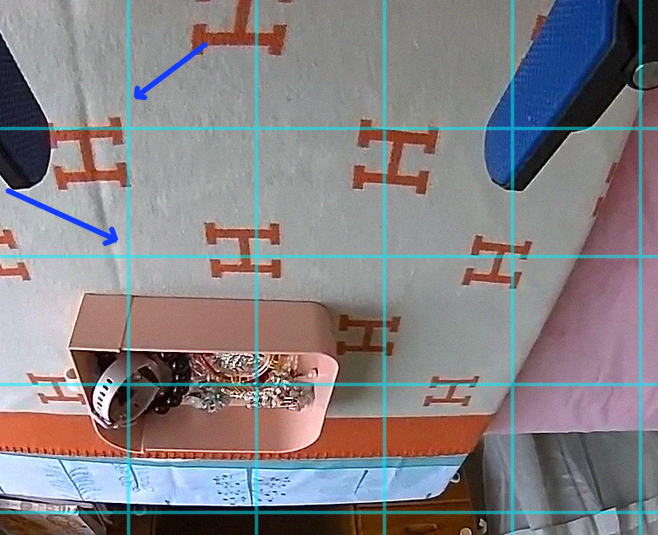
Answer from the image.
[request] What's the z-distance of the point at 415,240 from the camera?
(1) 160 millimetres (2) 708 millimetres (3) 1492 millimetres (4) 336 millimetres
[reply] 4
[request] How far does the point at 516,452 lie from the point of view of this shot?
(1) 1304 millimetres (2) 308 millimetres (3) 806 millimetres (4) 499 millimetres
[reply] 1
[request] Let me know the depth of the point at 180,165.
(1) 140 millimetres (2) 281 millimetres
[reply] 2
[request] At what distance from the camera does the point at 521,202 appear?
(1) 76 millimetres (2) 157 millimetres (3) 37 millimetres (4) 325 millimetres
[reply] 4
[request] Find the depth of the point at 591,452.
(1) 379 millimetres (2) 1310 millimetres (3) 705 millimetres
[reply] 2
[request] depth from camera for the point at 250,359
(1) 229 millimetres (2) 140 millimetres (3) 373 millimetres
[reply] 3
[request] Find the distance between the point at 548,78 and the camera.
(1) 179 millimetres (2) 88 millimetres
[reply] 2
